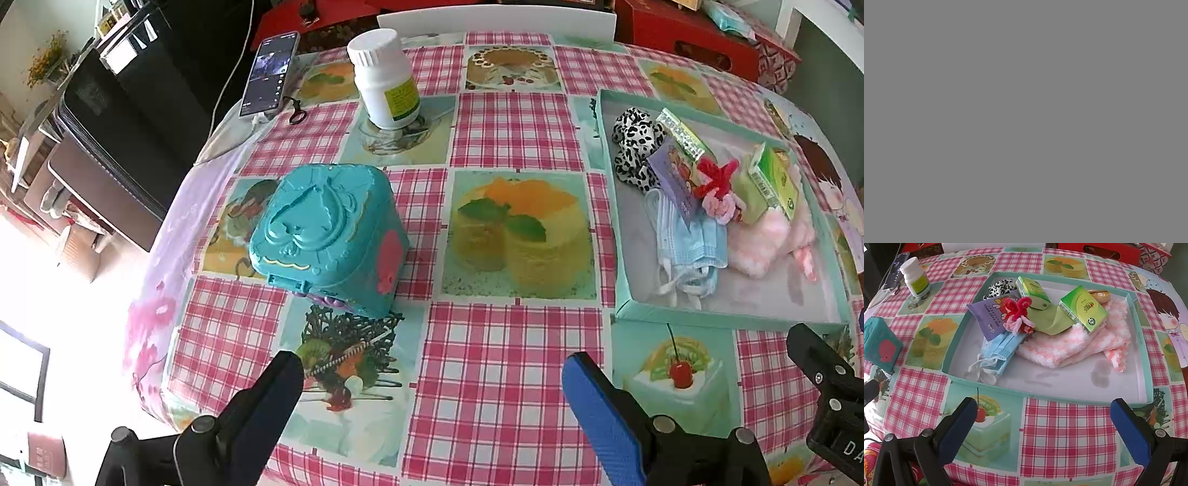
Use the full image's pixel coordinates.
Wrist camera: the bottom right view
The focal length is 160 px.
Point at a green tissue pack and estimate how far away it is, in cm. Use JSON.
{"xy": [1082, 309], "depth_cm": 21.1}
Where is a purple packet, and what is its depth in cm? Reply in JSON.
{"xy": [990, 315], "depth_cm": 21.4}
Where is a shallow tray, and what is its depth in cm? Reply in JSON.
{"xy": [1140, 335], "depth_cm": 23.4}
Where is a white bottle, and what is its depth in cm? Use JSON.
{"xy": [916, 277], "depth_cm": 25.7}
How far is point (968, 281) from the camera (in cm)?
32.7
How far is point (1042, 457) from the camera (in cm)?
16.1
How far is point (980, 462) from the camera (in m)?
0.15
